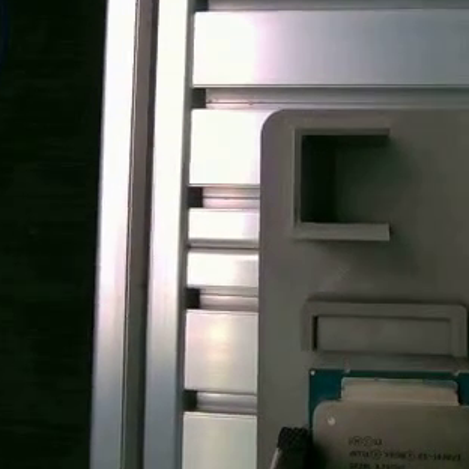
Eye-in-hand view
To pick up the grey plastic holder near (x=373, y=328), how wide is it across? 1.8 cm
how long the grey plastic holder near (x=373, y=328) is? 5.7 cm
